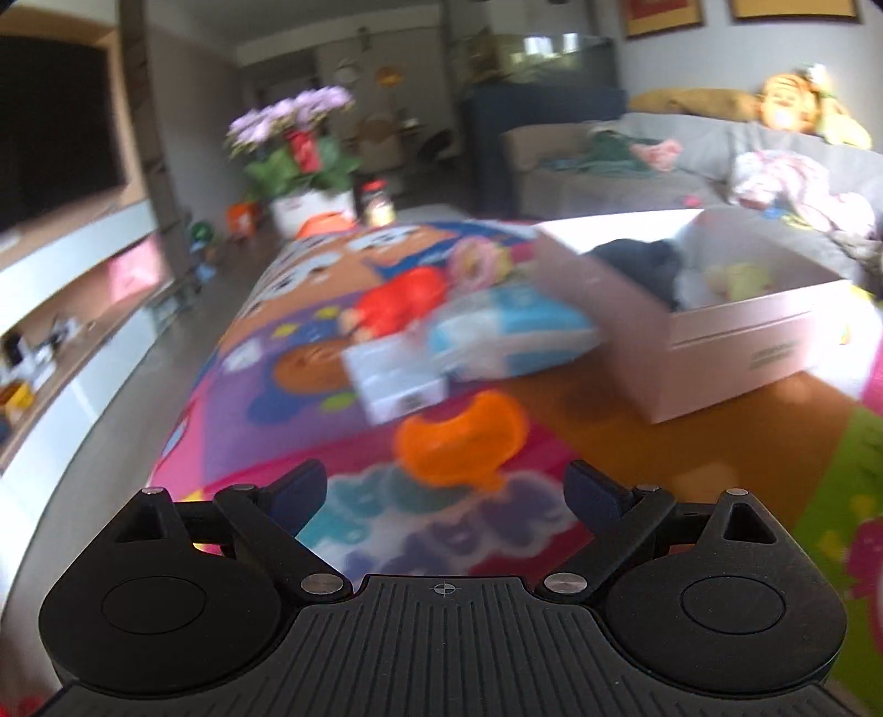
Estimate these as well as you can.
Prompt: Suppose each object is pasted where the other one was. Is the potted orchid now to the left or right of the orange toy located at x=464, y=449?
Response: right

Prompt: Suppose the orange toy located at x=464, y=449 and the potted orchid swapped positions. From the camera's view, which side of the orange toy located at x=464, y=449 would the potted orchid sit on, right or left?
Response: right

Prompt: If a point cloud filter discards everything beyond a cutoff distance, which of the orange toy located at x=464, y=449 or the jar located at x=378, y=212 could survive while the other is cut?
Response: the orange toy

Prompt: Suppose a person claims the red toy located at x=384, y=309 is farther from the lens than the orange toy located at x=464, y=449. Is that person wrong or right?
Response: right

